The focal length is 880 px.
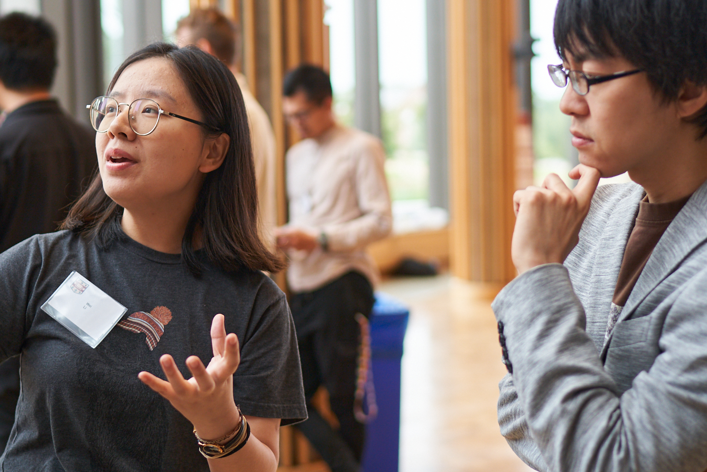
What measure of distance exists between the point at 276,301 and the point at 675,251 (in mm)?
591

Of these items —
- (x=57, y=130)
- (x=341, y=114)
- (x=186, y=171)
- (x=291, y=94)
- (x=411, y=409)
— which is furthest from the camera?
(x=341, y=114)

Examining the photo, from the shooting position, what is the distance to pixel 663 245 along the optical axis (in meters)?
1.06

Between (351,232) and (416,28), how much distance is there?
756 centimetres

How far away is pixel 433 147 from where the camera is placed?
1089cm

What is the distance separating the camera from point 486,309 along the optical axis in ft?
26.9

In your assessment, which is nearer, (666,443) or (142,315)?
(666,443)

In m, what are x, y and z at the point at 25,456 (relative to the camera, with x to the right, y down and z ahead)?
(-0.47, 0.31, 1.25)

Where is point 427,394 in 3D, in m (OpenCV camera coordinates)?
(0.44, 0.93, 5.25)

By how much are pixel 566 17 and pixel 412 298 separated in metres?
7.66

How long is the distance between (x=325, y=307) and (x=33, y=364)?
213 cm

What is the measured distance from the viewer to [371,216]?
3.48 meters

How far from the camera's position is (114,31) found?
5819 mm

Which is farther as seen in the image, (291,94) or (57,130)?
(291,94)

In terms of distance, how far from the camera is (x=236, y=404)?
1.25 metres

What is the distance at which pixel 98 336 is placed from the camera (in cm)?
123

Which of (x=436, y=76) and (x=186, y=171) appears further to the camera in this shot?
(x=436, y=76)

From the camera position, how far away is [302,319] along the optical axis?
3405mm

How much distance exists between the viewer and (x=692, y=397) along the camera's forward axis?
928 mm

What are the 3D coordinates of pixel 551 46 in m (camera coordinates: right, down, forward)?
(0.27, -0.25, 1.18)

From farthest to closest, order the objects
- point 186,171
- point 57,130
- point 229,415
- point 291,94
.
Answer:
1. point 291,94
2. point 57,130
3. point 186,171
4. point 229,415

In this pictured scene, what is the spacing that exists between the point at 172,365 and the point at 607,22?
65 cm

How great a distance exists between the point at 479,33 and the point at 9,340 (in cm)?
781
